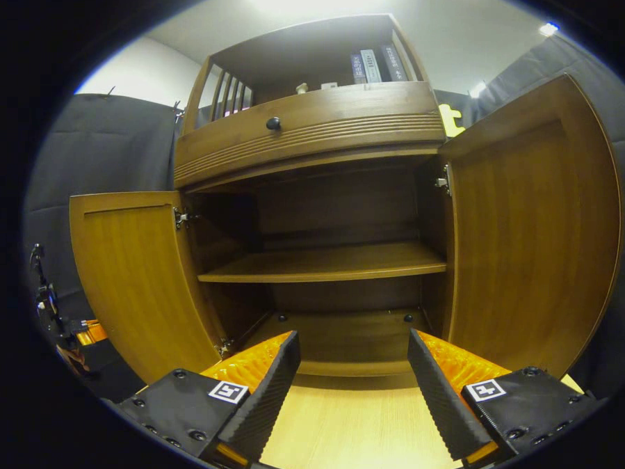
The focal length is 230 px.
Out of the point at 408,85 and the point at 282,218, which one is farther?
the point at 282,218

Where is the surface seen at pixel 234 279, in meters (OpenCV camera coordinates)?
(-0.182, 0.113, 0.485)

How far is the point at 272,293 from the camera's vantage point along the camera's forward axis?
2.813 ft

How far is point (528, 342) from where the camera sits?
0.346 ft

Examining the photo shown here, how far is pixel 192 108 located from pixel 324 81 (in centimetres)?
41.5

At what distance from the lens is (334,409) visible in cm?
38.5

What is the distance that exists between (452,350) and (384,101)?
39.4 cm

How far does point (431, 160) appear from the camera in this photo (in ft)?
1.20

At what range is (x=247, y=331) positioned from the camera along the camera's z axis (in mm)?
677

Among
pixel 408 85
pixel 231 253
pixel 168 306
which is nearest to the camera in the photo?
pixel 408 85

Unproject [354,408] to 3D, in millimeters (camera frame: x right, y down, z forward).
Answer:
(75, 476, 377)

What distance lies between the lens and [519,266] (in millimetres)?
139

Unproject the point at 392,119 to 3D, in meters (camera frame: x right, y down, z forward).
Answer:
(0.119, -0.214, 0.301)

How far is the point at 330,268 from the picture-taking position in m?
0.45

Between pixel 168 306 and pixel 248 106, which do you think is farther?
pixel 248 106

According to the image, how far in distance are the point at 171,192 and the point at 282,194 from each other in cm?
40.3

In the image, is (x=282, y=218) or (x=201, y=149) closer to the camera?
(x=201, y=149)

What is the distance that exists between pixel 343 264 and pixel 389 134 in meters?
0.30

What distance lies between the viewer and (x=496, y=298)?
181 mm

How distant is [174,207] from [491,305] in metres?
0.63

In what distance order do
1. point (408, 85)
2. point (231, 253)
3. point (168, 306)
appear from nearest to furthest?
1. point (408, 85)
2. point (168, 306)
3. point (231, 253)

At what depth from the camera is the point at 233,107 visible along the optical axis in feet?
2.13

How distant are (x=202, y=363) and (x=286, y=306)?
1.519 ft
